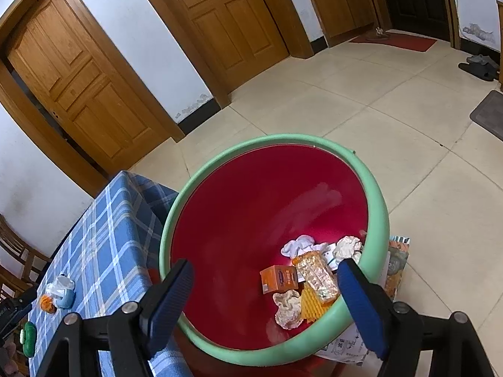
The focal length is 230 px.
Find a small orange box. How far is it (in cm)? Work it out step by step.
Position in the image: (278, 278)
Endpoints: (277, 265), (281, 293)
Size in the image = √((281 − 277)² + (293 − 265)²) = 28 px
Real size ≈ 4.8 cm
Depth = focal length × real size / size in the image = 230 × 4.8 / 28 = 39.4 cm
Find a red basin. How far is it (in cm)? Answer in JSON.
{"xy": [241, 226], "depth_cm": 35.6}
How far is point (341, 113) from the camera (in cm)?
109.2
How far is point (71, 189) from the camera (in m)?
1.436
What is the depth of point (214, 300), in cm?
29.3
